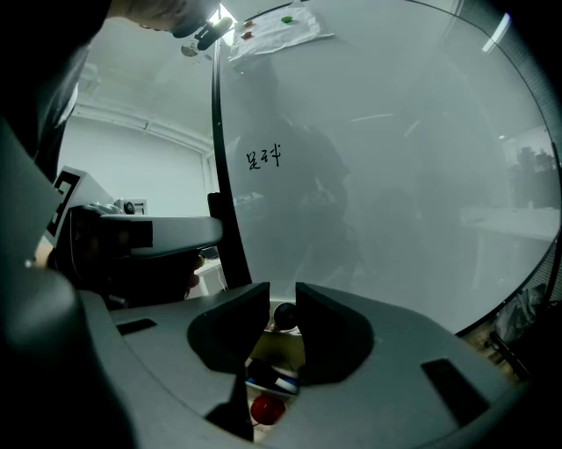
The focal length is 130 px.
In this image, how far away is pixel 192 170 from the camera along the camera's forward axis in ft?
6.853

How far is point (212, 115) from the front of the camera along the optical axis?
6.96 inches

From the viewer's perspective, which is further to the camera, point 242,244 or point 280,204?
point 242,244

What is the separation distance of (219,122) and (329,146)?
0.176 meters

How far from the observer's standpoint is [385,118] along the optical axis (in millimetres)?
104

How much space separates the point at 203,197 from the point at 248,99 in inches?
100.13

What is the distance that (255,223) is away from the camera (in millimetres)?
162

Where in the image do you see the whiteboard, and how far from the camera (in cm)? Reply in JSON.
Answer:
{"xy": [396, 174], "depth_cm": 10.8}

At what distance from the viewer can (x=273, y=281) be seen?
0.160 metres

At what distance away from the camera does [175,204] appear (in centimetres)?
174.7

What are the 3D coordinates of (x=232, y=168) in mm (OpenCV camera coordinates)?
(-66, -73, 168)

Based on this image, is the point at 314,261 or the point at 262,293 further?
the point at 314,261

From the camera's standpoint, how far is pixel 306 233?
0.468 feet

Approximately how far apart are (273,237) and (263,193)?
2.10 inches

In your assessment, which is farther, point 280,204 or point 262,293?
point 280,204

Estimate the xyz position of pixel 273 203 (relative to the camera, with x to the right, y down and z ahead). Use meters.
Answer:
(-0.009, -0.022, 0.153)

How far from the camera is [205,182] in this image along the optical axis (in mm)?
2308

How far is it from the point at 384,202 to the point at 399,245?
0.050m
